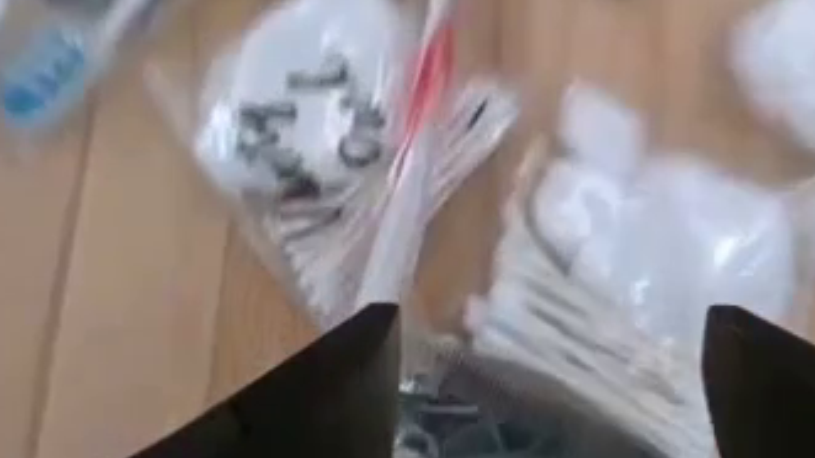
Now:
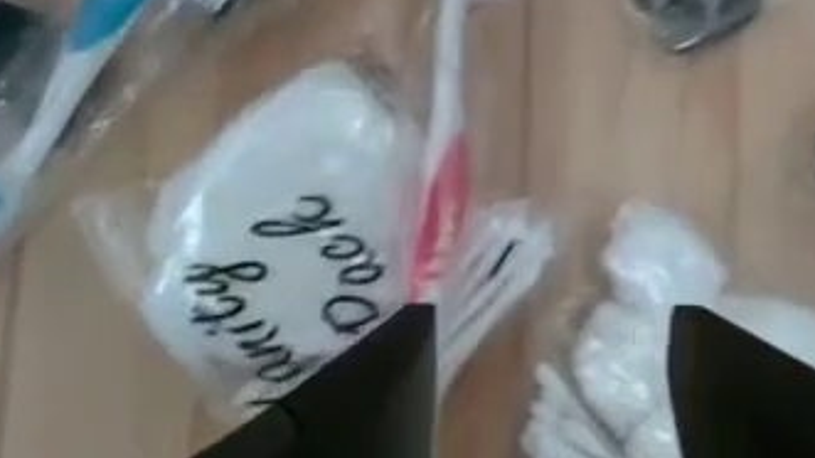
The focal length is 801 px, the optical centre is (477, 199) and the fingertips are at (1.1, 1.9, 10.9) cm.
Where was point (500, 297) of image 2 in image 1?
[475, 146]
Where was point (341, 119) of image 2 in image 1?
[358, 5]
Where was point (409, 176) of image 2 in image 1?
[409, 47]
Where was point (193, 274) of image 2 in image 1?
[238, 113]
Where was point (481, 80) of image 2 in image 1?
out of view
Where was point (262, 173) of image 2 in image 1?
[295, 42]
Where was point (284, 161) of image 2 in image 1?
[312, 34]
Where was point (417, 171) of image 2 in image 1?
[415, 44]
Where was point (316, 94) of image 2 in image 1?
out of view
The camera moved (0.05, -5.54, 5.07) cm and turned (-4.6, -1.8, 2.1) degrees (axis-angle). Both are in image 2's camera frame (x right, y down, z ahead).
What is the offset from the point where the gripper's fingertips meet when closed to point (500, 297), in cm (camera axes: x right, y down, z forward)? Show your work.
Match in image 1: (475, 146)
Lens distortion: small
Corrected for the turn = (475, 146) rotated by (4.6, 1.8, -2.1) degrees = (497, 81)
Shift in y = 81 - 297 = -216 px
Pixels from centre = 81 - 199 = -118 px
Depth = (focal length * move down - pixels from centre * move ahead) / shift = (801 * (-5.54) - (-118) * 5.07) / (-216) = (-4437.54 - (-598.26)) / (-216) = -3839.28 / (-216) = 17.8 cm
Right of the camera = (x - centre x) * depth / focal length = (500 - 477) * 17.8 / 801 = 0.5 cm
Down from the camera = (y - centre y) * depth / focal length = (297 - 199) * 17.8 / 801 = 2.2 cm
Offset = (right, down, depth) - fingertips = (0.5, 2.2, 17.8) - (1.1, 1.9, 10.9) = (-0.6, 0.3, 6.9) cm
Between the fingers? no
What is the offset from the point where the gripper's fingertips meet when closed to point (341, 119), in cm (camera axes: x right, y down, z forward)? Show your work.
Match in image 1: (358, 5)
Lens distortion: small
Corrected for the turn = (358, 5) rotated by (4.6, 1.8, -2.1) degrees = (373, -59)
Shift in y = -59 - 119 = -178 px
Pixels from centre = -59 - 199 = -258 px
Depth = (focal length * move down - pixels from centre * move ahead) / shift = (801 * (-5.54) - (-258) * 5.07) / (-178) = (-4437.54 - (-1308.06)) / (-178) = -3129.48 / (-178) = 17.6 cm
Right of the camera = (x - centre x) * depth / focal length = (341 - 477) * 17.6 / 801 = -3.0 cm
Down from the camera = (y - centre y) * depth / focal length = (119 - 199) * 17.6 / 801 = -1.8 cm
Offset = (right, down, depth) - fingertips = (-3.0, -1.8, 17.6) - (1.1, 1.9, 10.9) = (-4.1, -3.7, 6.7) cm
Between the fingers? no
